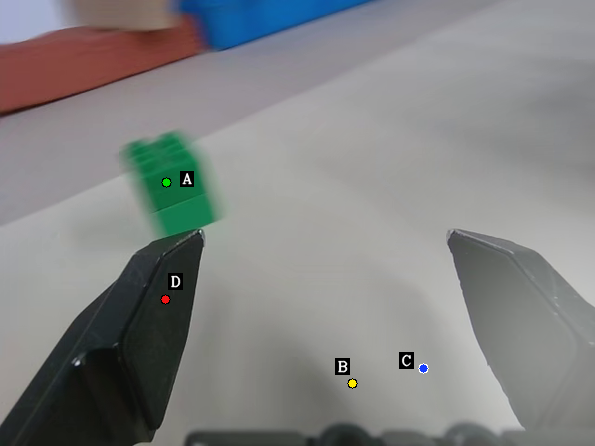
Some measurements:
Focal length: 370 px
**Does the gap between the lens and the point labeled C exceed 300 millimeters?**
No

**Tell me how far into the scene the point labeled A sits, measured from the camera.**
~174 millimeters

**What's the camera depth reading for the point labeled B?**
~115 millimeters

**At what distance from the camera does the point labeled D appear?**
~74 millimeters

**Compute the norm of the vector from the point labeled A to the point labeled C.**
~134 millimeters

